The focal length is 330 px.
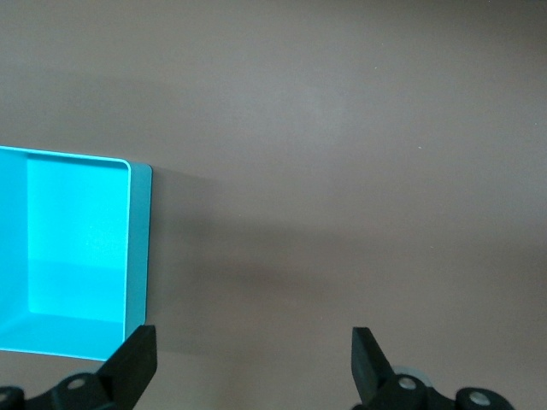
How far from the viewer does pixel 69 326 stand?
0.591 m

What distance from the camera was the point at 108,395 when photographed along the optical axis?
0.347 ft

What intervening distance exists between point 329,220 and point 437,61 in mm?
316

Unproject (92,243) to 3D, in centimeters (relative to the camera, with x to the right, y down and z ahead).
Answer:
(-33.3, 6.2, 59.7)

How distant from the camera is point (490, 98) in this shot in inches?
21.45

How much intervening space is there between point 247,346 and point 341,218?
297mm

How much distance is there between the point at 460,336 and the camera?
1.988 ft

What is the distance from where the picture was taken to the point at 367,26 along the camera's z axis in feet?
1.751

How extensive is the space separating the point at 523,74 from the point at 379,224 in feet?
1.103

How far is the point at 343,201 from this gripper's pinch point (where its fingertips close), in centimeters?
43.7

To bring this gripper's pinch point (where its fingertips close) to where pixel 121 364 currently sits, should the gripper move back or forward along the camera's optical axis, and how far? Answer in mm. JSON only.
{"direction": "back", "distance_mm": 47}

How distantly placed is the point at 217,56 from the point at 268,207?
0.266 metres

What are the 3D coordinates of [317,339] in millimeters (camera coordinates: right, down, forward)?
(77, 243, 614)

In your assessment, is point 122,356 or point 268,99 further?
point 268,99

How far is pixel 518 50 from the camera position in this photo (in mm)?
533

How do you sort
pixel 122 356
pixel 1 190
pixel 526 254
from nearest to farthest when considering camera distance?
pixel 122 356, pixel 1 190, pixel 526 254

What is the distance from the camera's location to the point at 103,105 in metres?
0.563

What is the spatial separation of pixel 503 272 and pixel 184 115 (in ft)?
2.055

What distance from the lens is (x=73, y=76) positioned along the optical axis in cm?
55.8

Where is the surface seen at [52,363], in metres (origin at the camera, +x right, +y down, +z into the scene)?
(-0.433, 0.300, 0.636)

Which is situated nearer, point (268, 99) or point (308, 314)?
point (268, 99)

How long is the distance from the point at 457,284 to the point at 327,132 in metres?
0.358

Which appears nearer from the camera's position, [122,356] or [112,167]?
[122,356]

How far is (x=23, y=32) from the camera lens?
0.549 m

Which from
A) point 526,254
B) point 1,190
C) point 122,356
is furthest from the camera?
point 526,254

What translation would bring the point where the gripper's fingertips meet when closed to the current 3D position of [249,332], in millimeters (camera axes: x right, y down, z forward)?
(-40, 169, 451)

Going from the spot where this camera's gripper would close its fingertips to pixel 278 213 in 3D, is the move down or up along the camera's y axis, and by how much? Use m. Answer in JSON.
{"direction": "up", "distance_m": 0.053}
